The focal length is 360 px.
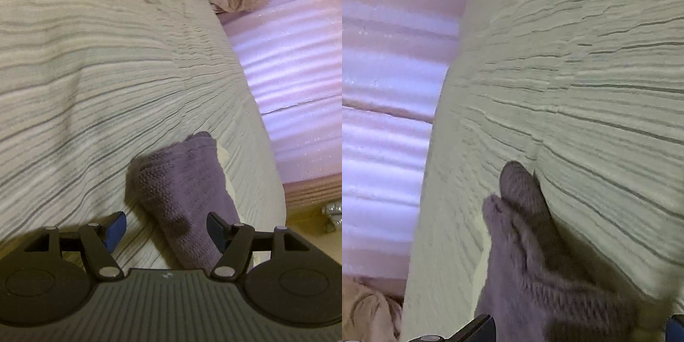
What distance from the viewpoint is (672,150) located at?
175 millimetres

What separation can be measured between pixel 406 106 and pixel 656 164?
1.66 m

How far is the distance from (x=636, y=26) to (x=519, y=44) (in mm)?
333

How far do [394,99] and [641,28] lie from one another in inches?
63.72

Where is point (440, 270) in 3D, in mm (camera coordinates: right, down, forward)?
(-171, 221, 799)

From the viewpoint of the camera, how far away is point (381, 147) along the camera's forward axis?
1689 mm

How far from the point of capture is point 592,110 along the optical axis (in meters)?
0.27

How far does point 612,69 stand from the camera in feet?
0.83

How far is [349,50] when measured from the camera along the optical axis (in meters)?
1.57

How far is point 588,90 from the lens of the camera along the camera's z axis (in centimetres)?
28.4

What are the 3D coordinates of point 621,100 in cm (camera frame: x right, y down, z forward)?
(7.1, -4.9, 23.4)

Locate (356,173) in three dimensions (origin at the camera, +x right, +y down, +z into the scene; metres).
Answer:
(-0.778, -0.014, 1.679)

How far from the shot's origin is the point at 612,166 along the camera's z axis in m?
0.23

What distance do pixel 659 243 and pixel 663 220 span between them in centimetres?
1.3

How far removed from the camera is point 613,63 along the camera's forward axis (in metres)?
0.25

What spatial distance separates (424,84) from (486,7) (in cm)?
85.3

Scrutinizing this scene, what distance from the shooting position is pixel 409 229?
176.0 centimetres
